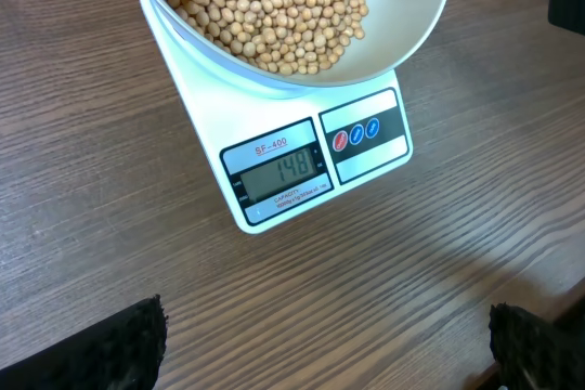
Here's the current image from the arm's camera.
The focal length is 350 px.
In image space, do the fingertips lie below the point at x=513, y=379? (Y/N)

N

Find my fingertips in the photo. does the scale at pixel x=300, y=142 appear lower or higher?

higher

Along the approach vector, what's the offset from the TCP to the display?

approx. 6 inches

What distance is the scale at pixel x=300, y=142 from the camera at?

approx. 10 inches

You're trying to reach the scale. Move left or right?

left

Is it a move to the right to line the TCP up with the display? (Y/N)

N

